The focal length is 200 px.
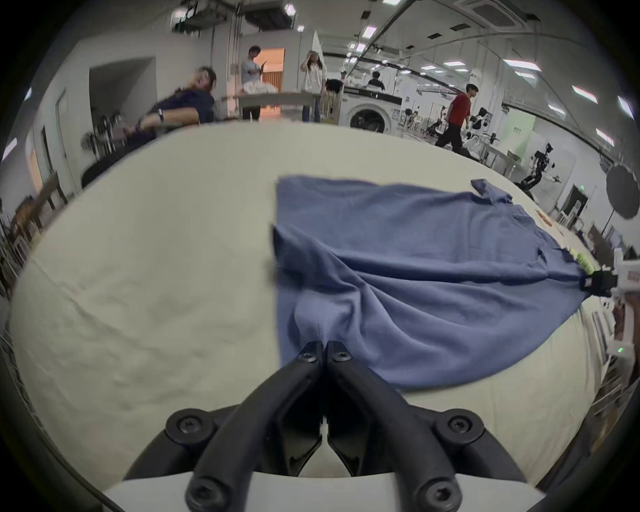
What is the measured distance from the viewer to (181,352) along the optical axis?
112 mm

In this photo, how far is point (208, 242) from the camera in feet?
0.62

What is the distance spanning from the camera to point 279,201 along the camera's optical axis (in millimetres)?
246

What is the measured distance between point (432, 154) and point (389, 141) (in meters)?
0.19

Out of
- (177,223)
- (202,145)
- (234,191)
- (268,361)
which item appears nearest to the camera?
(268,361)

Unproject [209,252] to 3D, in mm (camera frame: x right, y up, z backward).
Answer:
(-113, 4, -181)

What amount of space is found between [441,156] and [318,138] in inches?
21.05

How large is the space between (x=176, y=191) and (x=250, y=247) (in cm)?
21.3

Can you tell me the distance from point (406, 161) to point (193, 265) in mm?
539

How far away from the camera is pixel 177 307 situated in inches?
5.37

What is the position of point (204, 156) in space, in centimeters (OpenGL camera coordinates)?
(-28.2, 24.3, -38.4)

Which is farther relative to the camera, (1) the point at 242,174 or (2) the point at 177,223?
(1) the point at 242,174

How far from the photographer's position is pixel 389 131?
1.64 metres

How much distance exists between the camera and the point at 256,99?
1396 mm

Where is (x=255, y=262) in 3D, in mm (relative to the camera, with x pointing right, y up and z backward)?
(-61, -6, -180)

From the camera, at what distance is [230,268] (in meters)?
0.17

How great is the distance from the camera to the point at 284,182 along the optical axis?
0.27m

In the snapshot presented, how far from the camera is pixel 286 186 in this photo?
0.27m

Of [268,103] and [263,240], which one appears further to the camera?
[268,103]

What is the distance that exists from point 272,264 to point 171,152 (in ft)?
1.94

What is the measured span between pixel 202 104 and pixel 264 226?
1377 millimetres

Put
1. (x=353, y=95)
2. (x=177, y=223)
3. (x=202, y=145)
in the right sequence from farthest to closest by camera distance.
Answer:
(x=353, y=95) > (x=202, y=145) > (x=177, y=223)

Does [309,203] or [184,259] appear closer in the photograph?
[184,259]
